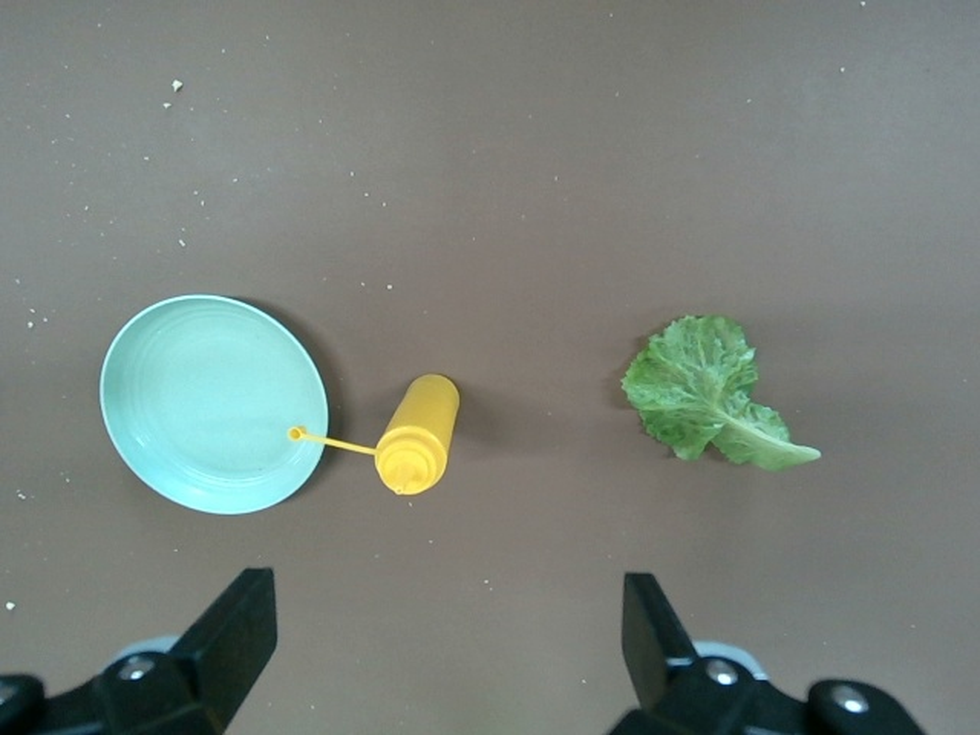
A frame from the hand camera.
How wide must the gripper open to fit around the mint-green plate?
20 centimeters
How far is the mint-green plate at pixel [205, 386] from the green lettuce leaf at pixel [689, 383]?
42 centimeters
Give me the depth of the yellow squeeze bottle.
38 centimeters
